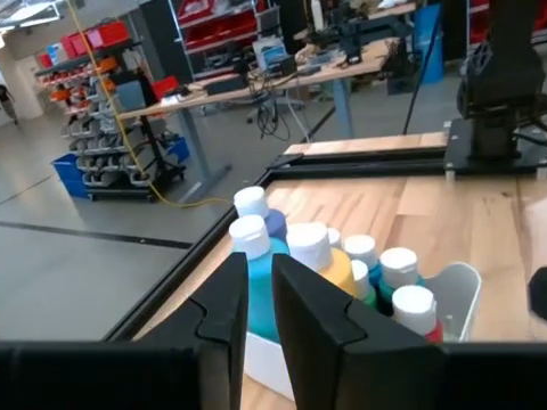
**Which way in the image should the blue bottle seen at column 255, row 244 be dragged so it ends up nearer the white cap seen at column 413, row 297, left or right? Answer in JSON.**
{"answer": "right"}

**Which image half, left or right, should the arm drop a lid in so it is on the other side from the white cap seen at column 413, row 297? Answer in JSON.**
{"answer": "left"}

